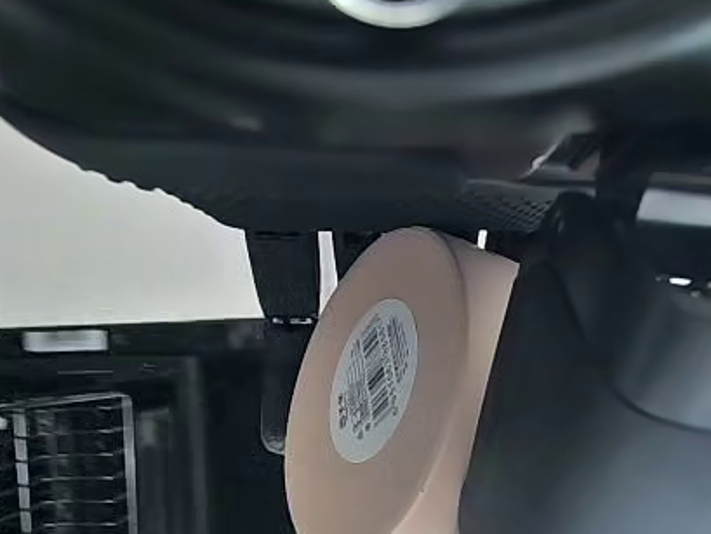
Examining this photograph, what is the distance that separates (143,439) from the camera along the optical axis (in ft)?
1.370

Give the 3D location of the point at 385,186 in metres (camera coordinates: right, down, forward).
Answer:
(0.004, -0.010, 0.072)

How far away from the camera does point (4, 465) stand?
42.9 centimetres

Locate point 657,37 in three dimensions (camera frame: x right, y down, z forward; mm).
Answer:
(27, -20, 47)

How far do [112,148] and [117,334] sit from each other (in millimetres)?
390

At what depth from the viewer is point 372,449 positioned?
0.300 ft

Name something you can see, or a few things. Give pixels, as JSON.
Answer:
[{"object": "barcode sticker", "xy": [371, 383]}]

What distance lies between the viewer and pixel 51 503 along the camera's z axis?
426mm

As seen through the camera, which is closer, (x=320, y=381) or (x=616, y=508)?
(x=616, y=508)

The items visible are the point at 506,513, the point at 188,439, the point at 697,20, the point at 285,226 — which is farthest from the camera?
the point at 188,439

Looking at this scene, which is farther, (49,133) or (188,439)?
(188,439)

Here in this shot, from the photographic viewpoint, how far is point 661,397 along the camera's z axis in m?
0.049

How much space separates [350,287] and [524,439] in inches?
2.47

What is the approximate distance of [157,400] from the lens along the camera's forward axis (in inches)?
16.37

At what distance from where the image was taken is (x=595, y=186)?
6.2 cm

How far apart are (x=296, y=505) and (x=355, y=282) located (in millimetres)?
51

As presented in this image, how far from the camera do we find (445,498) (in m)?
0.077

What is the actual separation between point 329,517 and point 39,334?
403 mm
